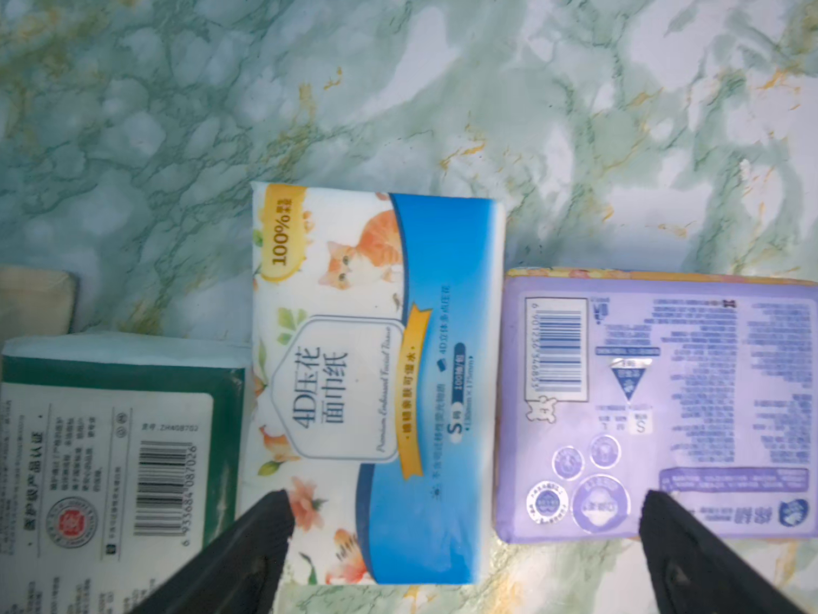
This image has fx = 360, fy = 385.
Prompt: In a selfie-style mirrored version of this photo, is the green-and-white plastic-wrapped tissue pack near (113,462) on the right side?
A: no B: yes
Response: B

Prompt: An arm moving in from the image's right side grabs the first object it reaches horizontally. Which is it, the green-and-white plastic-wrapped tissue pack near (113,462) or the lavender tissue pack near (664,405)?
A: the lavender tissue pack B: the green-and-white plastic-wrapped tissue pack
Response: A

Prompt: Sweeping the blue-and-white cat-print tissue pack near (377,383) away from the lavender tissue pack near (664,405) means moving it which way in the image, right or left?
A: left B: right
Response: A

